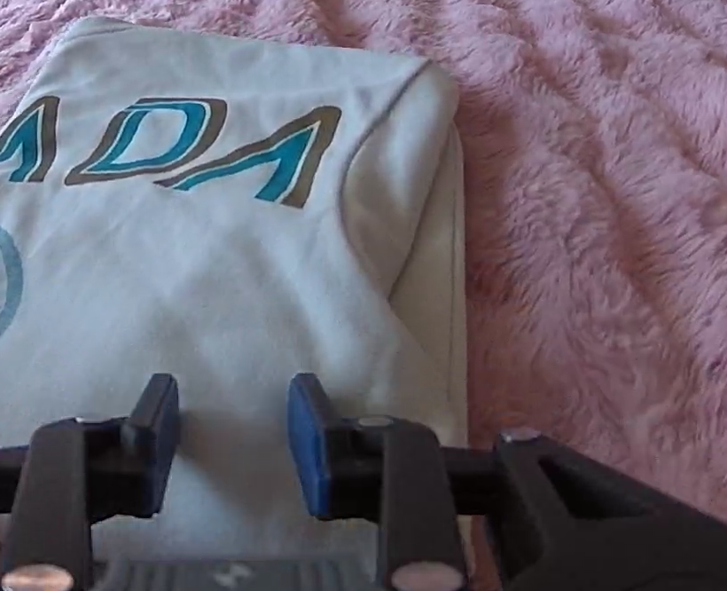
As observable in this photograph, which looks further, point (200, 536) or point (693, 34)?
point (693, 34)

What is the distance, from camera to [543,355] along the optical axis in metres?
0.209

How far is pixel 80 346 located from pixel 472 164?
18.4 centimetres

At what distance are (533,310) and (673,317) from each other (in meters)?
0.051

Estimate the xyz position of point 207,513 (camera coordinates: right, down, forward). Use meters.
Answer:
(-0.032, 0.048, 0.137)

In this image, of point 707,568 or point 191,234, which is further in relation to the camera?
point 191,234

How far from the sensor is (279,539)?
0.136m

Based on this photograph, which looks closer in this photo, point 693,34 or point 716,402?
point 716,402

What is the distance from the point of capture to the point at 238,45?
364 mm

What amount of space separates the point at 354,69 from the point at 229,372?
20.1 centimetres

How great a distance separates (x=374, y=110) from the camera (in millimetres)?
289

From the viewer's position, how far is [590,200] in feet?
0.844

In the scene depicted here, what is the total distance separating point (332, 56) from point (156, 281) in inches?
7.33

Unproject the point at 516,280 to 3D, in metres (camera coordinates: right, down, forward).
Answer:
(0.055, -0.005, 0.235)

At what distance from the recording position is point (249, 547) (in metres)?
0.134

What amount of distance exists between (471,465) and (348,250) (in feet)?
0.397

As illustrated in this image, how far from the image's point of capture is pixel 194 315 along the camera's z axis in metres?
0.194

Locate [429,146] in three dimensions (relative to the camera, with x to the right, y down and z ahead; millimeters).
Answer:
(29, -62, 275)

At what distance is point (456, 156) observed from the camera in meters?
0.290

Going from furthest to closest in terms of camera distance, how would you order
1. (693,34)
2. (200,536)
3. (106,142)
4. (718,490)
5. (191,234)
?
1. (693,34)
2. (106,142)
3. (191,234)
4. (718,490)
5. (200,536)

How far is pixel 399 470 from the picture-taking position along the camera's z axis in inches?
3.39

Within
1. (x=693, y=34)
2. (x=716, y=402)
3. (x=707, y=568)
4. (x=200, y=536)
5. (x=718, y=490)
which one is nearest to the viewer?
(x=707, y=568)

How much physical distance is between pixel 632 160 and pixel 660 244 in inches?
2.35
